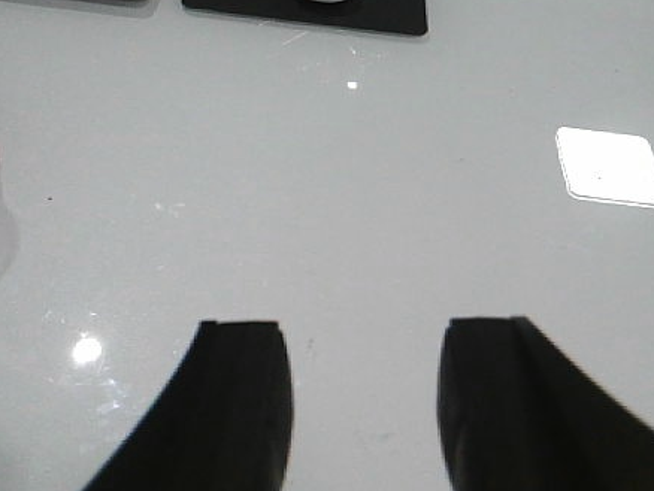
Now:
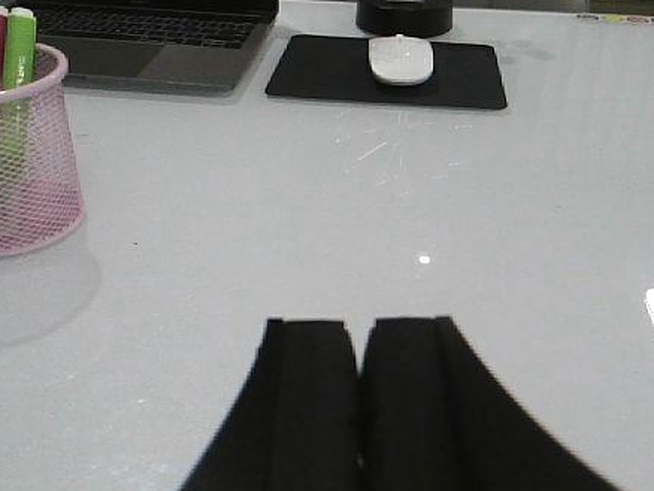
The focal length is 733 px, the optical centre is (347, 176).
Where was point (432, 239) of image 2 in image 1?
[343, 193]
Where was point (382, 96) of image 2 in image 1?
[304, 13]
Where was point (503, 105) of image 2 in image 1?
[425, 30]
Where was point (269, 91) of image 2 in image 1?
[186, 2]
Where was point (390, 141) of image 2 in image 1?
[310, 70]
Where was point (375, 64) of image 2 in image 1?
out of view
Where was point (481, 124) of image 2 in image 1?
[403, 51]
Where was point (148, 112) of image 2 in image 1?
[58, 25]
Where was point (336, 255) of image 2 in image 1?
[252, 212]
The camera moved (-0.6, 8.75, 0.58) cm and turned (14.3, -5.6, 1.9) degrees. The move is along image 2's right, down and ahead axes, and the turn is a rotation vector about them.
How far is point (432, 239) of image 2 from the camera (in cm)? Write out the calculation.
In image 1: (343, 193)
Lens distortion: small
Without the rotation = (343, 193) rotated by (-14.3, 5.6, -1.9) degrees = (420, 381)
Parallax in y = 381 - 239 = 142 px
Pixels from centre = 381 - 176 = 205 px
Depth = (focal length * move down - pixels from centre * move ahead) / parallax = (733 * 8.75 - 205 * 0.58) / 142 = (6413.75 - 118.9) / 142 = 6294.85 / 142 = 44.3 cm
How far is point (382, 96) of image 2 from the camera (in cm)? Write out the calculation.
In image 1: (304, 13)
Lens distortion: small
Without the rotation = (304, 13) rotated by (-14.3, 5.6, -1.9) degrees = (374, 199)
Parallax in y = 199 - 96 = 103 px
Pixels from centre = 199 - 176 = 23 px
Depth = (focal length * move down - pixels from centre * move ahead) / parallax = (733 * 8.75 - 23 * 0.58) / 103 = (6413.75 - 13.34) / 103 = 6400.41 / 103 = 62.1 cm
